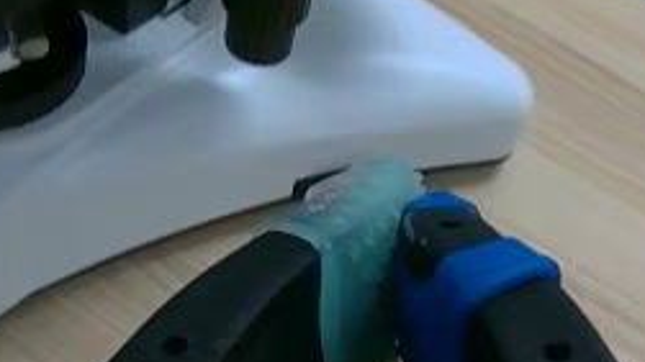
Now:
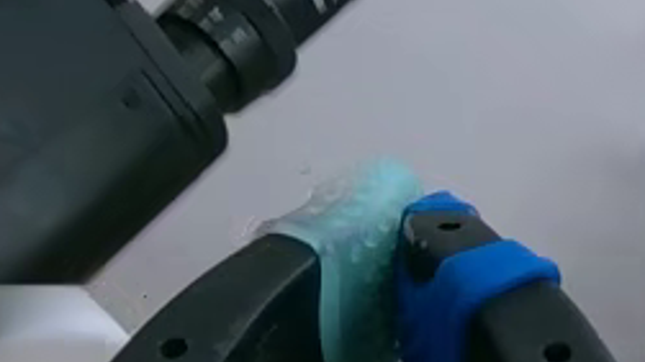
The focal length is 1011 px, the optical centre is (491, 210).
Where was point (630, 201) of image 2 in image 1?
out of view
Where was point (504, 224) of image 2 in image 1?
out of view
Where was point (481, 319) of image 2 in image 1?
on the gripper
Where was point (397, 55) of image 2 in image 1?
out of view
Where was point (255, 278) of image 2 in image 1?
on the gripper
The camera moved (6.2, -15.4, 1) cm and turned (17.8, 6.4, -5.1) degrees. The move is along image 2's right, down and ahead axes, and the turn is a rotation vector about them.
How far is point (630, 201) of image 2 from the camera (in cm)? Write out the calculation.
Match in image 1: out of view, so can't triangulate
Depth ≈ 139.9 cm
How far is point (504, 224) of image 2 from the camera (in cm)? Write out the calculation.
Match in image 1: out of view, so can't triangulate
Depth ≈ 139.6 cm
